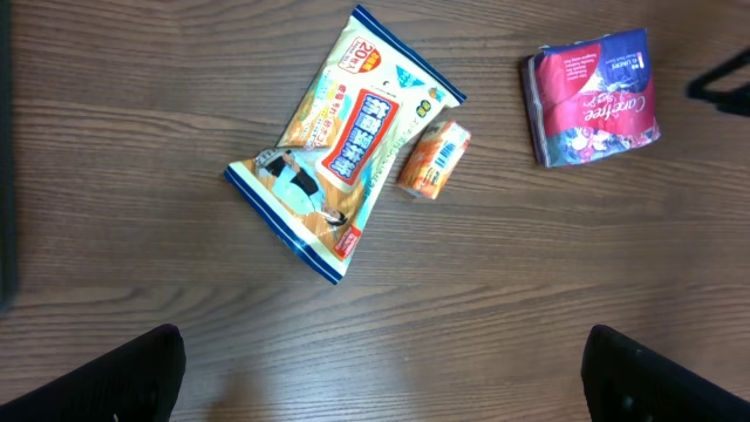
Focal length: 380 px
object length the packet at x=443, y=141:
7.9 centimeters
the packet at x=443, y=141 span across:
4.2 centimeters
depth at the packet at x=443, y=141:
35.9 centimeters
